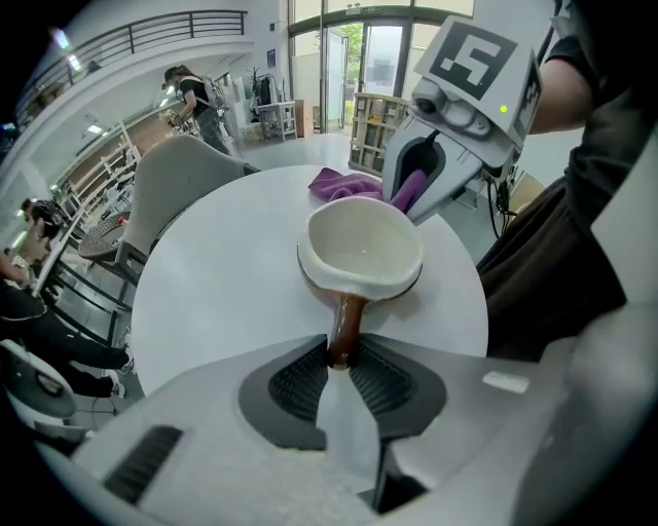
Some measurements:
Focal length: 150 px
closest to cam between the point at (449,297) and the point at (356,399)?
the point at (356,399)

Is the point at (335,146) in excess of 1000 mm from the lens? True or false?
true

I want the depth gap: how far behind the point at (322,324) is the point at (322,156)? Roughly is fine.
about 2020 mm

Can you measure the point at (356,399) to the point at (335,146)? Roughly is fine.
about 3213 mm

Estimate the camera's range to the point at (344,274). Roughly is fine.
about 101 mm

